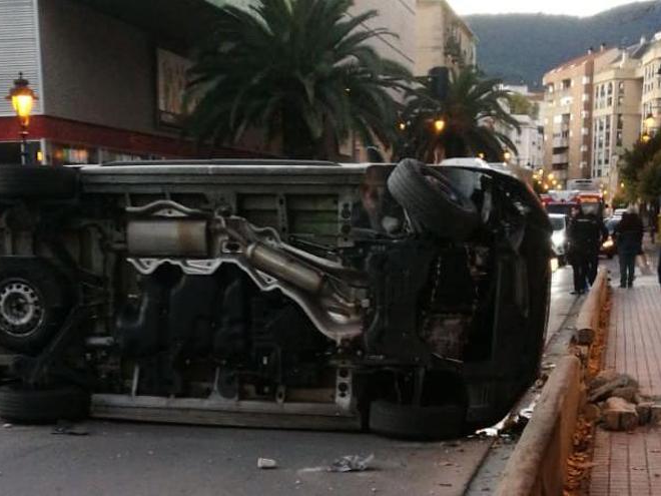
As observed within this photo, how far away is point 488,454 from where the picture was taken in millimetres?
5328

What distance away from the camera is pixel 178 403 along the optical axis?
19.1ft

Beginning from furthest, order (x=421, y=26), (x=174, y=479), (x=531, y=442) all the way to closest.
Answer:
(x=421, y=26) > (x=174, y=479) > (x=531, y=442)

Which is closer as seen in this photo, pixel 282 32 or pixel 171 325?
pixel 171 325

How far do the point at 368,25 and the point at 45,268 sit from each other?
149 ft

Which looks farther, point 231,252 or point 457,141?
point 457,141

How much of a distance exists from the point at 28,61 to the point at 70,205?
15.7m

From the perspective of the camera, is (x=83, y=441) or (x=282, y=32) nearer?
(x=83, y=441)

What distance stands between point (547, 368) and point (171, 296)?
13.5 feet

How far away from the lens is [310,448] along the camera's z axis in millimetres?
5436

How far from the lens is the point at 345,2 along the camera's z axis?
25.0 m

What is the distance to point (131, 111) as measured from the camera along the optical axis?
24538 millimetres

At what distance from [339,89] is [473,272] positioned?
2009 cm

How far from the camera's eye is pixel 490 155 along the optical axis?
42.3 m

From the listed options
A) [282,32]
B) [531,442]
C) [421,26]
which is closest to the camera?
[531,442]

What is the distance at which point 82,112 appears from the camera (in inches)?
858

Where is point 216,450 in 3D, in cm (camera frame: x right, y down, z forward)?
(-79, 140, 537)

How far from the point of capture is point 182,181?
18.8 feet

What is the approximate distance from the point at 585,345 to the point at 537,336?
2.62 metres

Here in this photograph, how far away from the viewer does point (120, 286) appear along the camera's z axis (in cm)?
602

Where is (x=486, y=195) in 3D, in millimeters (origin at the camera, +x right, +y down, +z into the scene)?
(1117, -374, 5591)

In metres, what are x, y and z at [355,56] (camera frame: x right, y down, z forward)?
(0.81, -6.35, 25.80)

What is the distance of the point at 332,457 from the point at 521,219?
215 centimetres
